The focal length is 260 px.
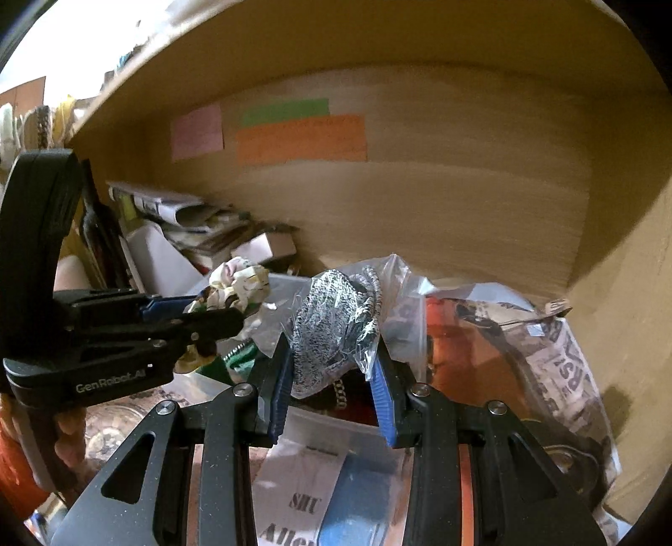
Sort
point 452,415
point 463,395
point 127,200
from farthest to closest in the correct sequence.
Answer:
point 127,200 > point 463,395 > point 452,415

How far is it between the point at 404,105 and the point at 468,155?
97 mm

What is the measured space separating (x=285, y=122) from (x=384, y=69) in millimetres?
157

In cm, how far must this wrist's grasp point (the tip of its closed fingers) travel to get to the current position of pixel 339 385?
7.3

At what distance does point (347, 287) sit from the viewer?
119mm

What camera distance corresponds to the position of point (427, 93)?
232 mm

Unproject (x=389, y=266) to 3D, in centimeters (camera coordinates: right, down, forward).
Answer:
(3.3, -0.6, 13.8)

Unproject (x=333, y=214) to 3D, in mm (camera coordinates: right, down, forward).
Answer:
(5, -90, 362)

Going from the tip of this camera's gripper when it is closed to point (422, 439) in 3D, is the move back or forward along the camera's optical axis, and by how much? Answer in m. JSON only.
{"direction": "back", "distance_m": 0.070}

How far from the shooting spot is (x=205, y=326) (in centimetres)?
13.3

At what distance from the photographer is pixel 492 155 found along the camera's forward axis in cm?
23.9

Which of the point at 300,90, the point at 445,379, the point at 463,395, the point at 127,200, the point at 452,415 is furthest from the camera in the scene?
the point at 127,200

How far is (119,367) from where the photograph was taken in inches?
2.68

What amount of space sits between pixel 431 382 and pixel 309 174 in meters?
0.31

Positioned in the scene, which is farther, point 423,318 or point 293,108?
point 293,108

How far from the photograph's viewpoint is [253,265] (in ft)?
0.58

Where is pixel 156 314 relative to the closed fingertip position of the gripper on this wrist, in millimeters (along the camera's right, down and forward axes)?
(-116, -12, 15)

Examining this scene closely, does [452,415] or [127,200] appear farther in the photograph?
[127,200]

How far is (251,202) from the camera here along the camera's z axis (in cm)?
40.2

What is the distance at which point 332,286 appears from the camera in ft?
0.40

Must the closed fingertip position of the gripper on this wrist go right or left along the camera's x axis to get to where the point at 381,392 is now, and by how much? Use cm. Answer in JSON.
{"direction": "right", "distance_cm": 1.8}

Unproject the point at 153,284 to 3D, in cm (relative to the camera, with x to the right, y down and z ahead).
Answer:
(-26.3, 1.0, 32.5)

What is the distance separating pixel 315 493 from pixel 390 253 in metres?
0.31

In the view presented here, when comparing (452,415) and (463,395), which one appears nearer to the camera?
(452,415)

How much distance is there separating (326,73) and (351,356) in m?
0.33

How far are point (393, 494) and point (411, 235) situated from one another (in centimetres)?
30.0

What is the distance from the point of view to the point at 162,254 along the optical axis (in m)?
0.33
